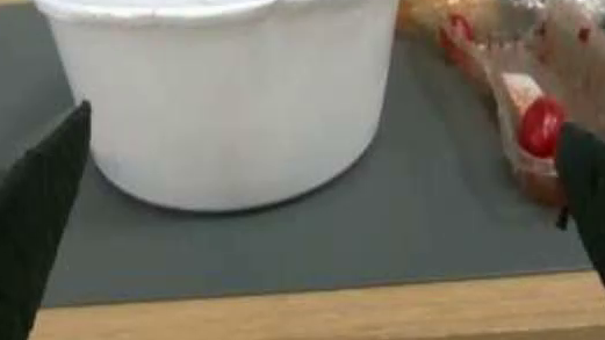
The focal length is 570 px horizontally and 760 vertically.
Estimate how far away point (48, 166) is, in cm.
10.4
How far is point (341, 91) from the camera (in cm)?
29.6
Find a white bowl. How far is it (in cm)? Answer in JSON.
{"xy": [225, 51], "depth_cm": 26.2}
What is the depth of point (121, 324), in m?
0.253
